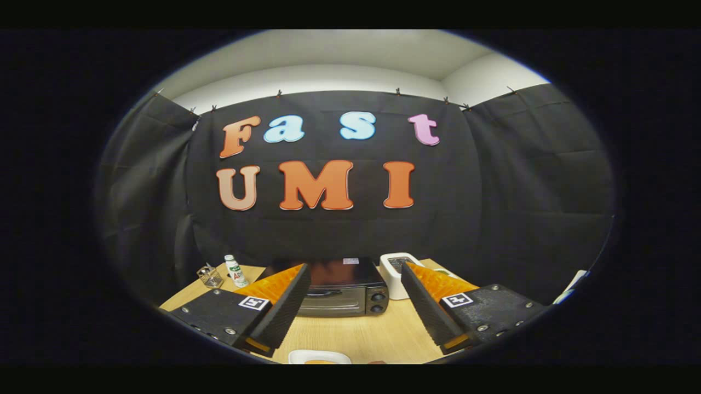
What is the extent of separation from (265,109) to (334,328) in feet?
3.875

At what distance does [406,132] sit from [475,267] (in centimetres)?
101.9

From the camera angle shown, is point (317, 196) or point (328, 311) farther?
point (317, 196)

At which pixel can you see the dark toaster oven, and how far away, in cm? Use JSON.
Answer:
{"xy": [342, 293], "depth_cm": 40.4}

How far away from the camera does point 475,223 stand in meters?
0.881

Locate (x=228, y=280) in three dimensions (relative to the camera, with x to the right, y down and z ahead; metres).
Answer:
(-0.585, 0.405, 0.598)

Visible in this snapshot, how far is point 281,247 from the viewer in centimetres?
84.0

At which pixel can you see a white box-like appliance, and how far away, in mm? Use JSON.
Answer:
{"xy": [395, 273], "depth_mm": 523}

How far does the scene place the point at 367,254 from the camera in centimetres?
86.7

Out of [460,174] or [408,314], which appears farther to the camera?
[460,174]

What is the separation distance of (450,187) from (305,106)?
3.070 feet

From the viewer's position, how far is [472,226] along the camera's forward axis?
88.2cm

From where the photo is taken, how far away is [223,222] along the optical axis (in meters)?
0.818

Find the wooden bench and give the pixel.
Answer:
(350, 339)

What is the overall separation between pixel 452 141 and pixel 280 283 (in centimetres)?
109.0

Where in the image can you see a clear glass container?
(210,276)

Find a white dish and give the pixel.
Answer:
(319,357)

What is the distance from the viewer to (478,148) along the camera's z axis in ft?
2.802

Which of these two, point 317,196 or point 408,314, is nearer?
point 408,314

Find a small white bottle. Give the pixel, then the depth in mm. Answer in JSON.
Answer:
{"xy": [235, 271], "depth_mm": 526}

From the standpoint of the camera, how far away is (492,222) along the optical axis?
0.800 m

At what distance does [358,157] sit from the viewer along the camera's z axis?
0.829 m

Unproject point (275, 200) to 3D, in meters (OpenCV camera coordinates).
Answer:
(-0.390, -0.025, 0.817)
